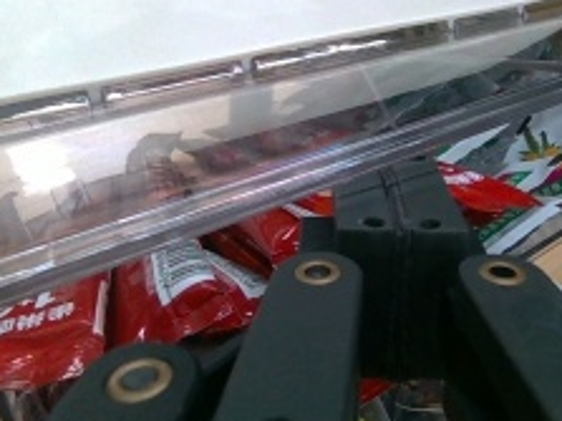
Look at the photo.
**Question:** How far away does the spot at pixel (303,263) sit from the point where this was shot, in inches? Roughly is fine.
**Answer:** about 3 inches

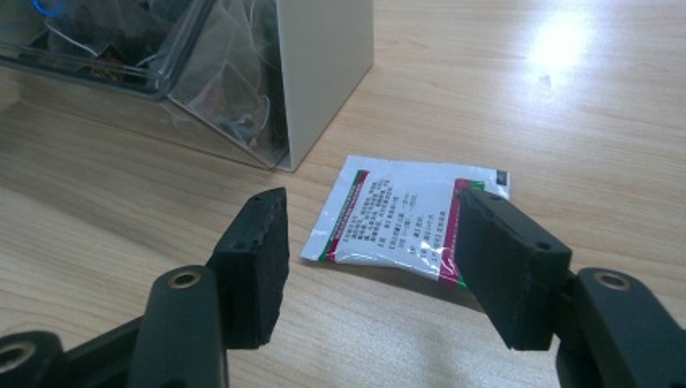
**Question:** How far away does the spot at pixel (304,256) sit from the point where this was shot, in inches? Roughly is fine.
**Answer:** about 6 inches

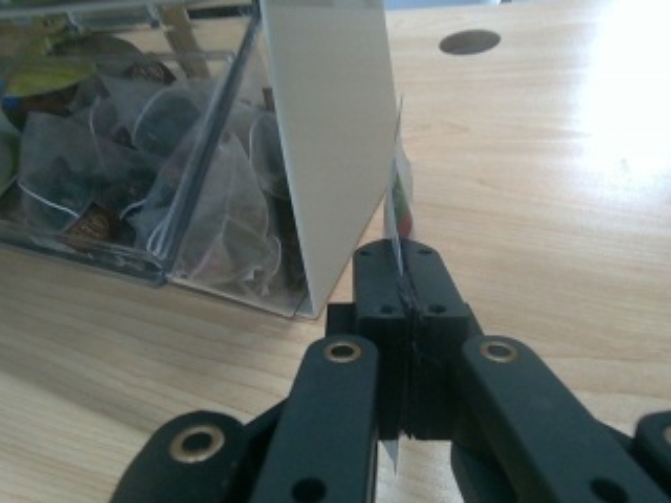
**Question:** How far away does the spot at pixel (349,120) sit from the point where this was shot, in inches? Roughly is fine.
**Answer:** about 8 inches

